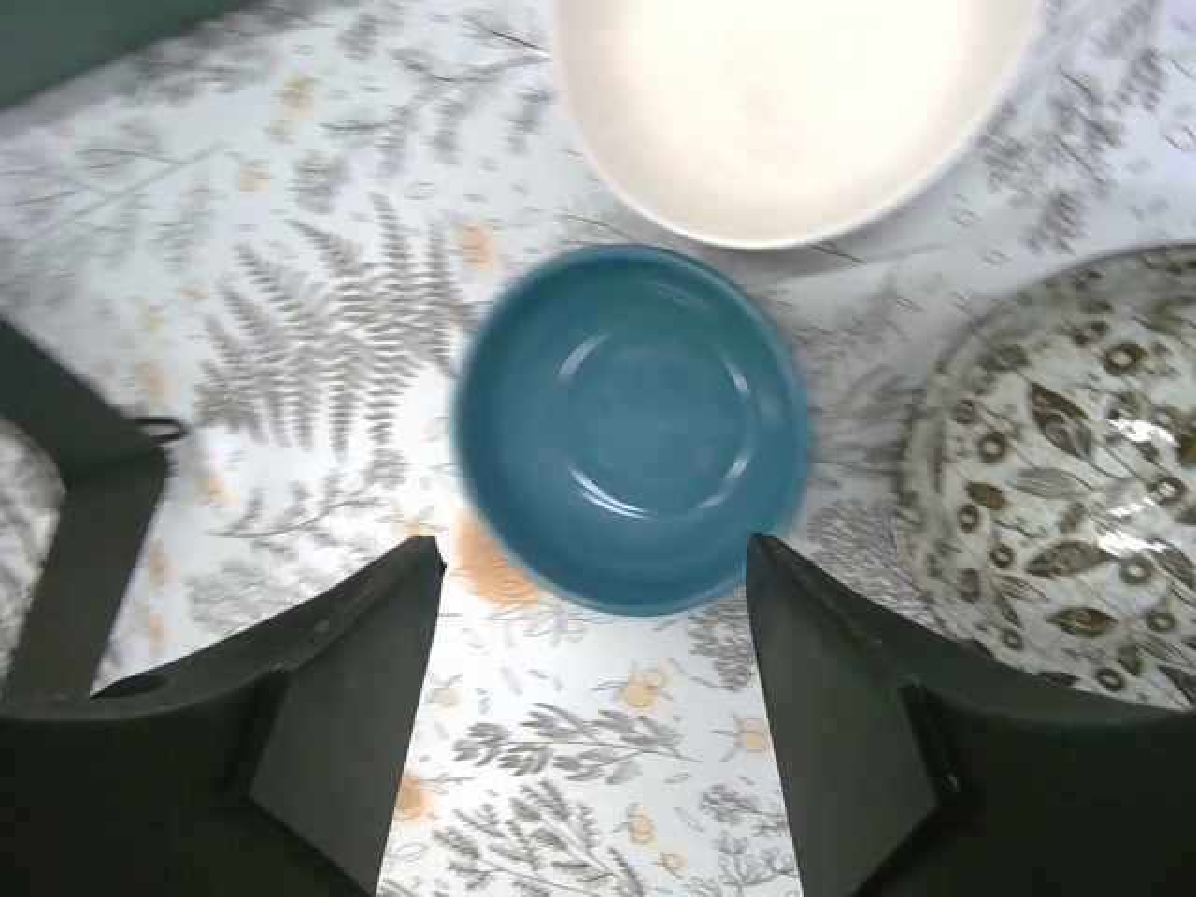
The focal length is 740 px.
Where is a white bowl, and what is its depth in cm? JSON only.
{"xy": [754, 122], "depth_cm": 23.6}
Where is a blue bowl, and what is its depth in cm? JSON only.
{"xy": [632, 419], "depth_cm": 26.1}
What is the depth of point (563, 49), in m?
0.19
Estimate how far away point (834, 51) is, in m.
0.22
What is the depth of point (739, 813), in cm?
29.0
